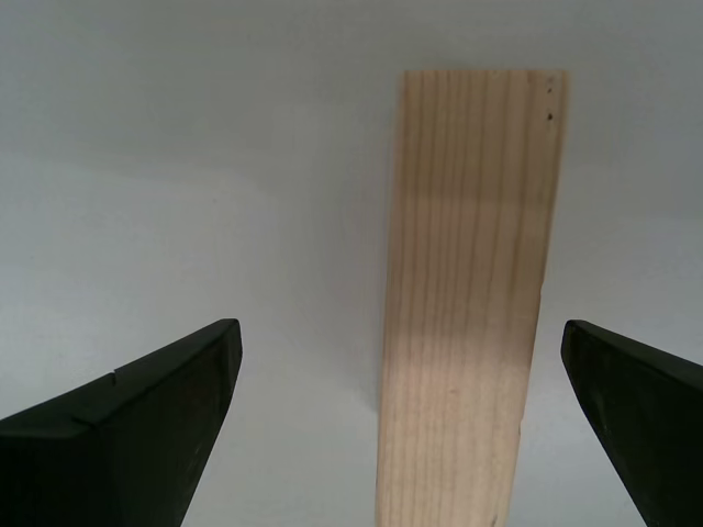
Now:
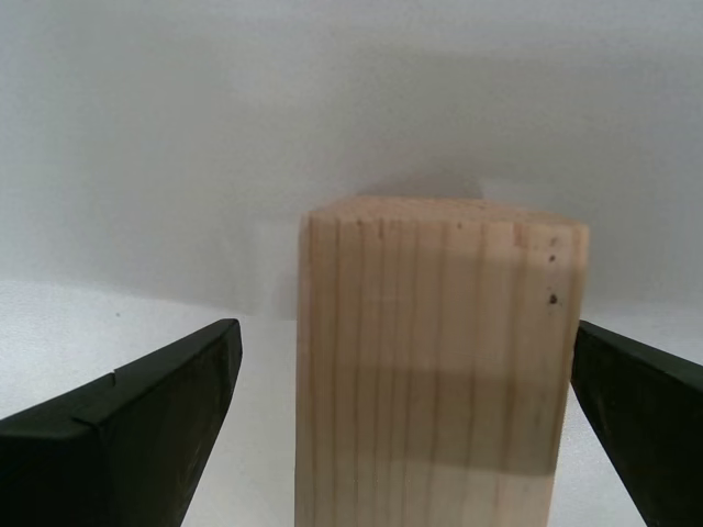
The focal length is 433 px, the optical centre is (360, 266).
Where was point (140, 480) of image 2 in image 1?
on the gripper
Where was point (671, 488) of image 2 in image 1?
on the gripper
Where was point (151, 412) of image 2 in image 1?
on the gripper
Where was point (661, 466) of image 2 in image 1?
on the gripper
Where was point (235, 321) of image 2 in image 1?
on the gripper
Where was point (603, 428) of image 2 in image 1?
on the gripper
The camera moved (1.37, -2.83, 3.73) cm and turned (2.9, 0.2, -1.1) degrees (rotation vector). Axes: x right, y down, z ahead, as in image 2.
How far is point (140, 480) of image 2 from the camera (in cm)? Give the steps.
Match in image 1: it moves with the camera, so can't triangulate
Depth by eye ~ 6.0 cm
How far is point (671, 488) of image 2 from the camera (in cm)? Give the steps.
Match in image 1: it moves with the camera, so can't triangulate
Depth by eye ~ 7.9 cm
